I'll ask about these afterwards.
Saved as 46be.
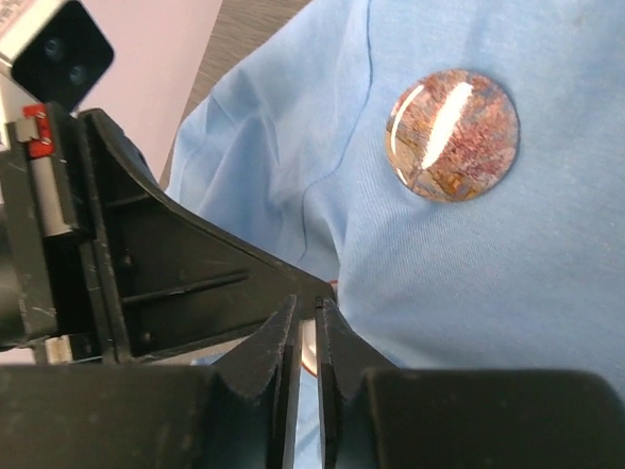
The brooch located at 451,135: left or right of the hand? Right
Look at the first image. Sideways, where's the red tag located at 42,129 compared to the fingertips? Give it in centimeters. 9.0 centimetres to the left
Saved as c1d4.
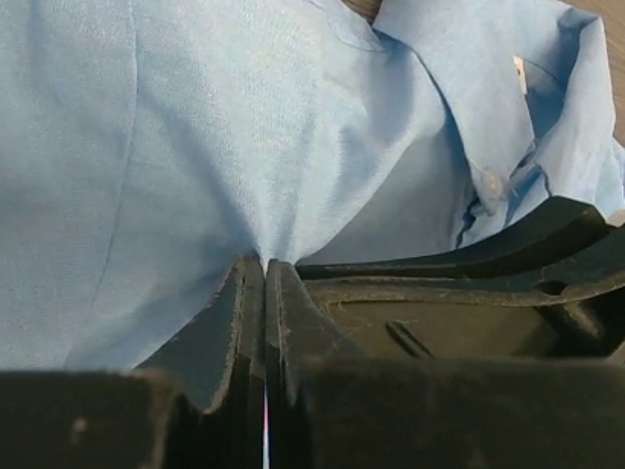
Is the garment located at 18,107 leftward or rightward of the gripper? Left
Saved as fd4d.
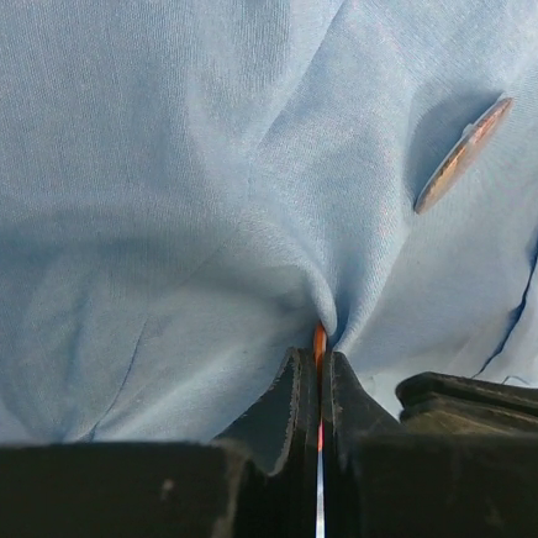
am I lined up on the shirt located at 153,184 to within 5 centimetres No
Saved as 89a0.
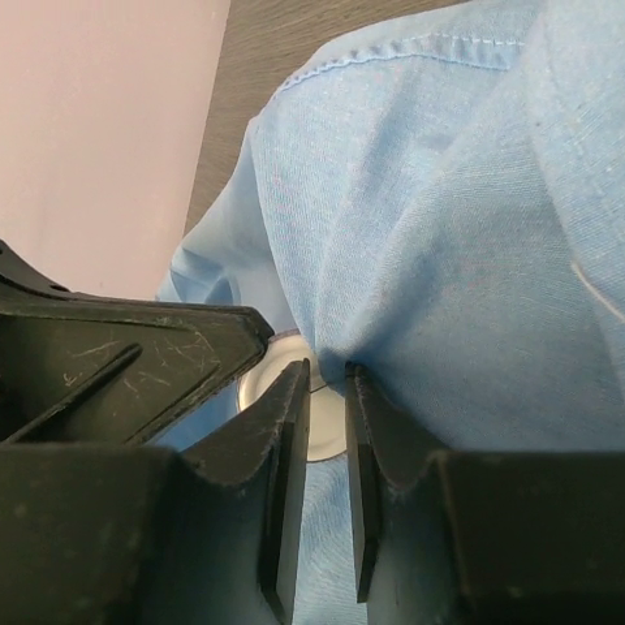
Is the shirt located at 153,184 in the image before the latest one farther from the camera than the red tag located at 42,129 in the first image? No
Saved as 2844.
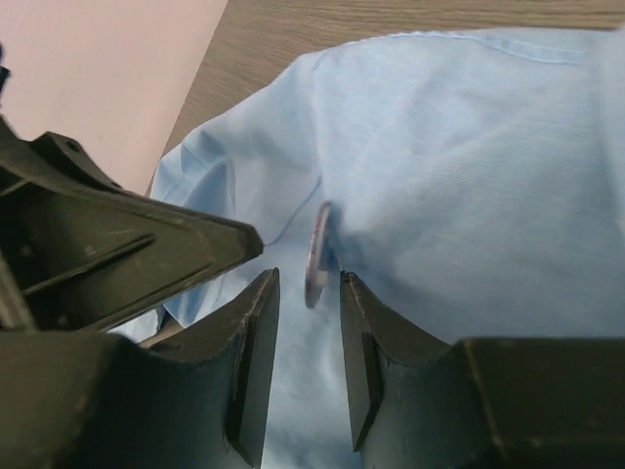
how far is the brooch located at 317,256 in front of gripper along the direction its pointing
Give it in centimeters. About 1.1 centimetres
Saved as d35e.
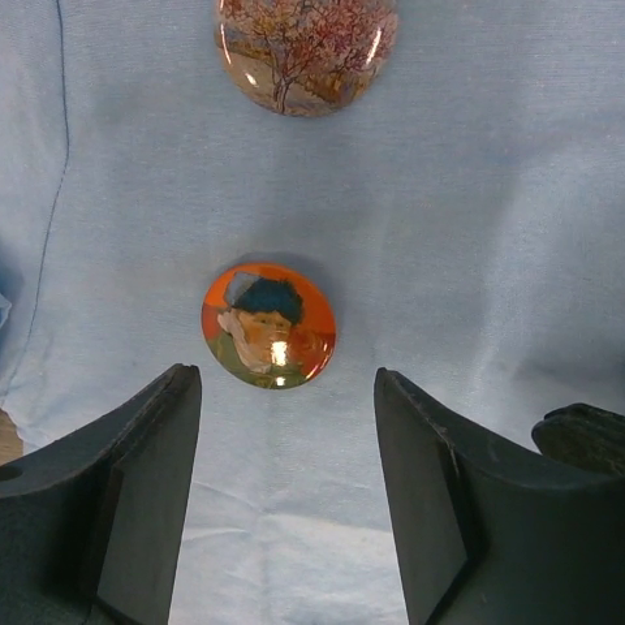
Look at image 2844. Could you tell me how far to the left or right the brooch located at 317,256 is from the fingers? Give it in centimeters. 0.4 centimetres to the right
